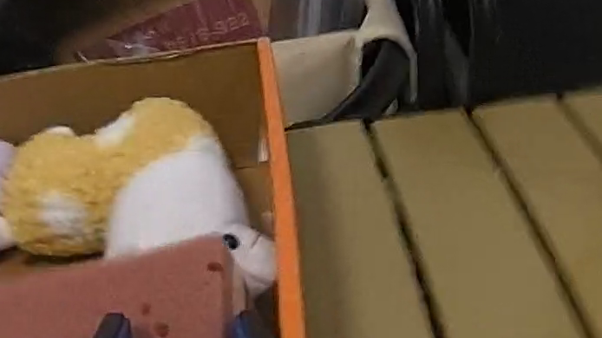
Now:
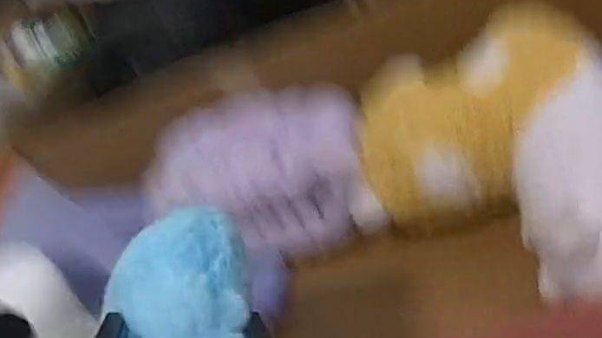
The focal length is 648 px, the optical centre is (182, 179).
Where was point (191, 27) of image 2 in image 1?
out of view
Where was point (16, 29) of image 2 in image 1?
out of view
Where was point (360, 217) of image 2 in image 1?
out of view
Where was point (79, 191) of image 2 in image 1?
out of view
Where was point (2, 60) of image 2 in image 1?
out of view
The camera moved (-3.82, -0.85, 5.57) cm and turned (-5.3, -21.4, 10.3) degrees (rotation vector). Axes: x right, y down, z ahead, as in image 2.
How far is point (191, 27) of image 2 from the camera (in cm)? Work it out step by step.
Same point in image 1: out of view, so can't triangulate
Depth ≈ 35.9 cm
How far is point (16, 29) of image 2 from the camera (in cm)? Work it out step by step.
Same point in image 1: out of view, so can't triangulate
Depth ≈ 62.5 cm
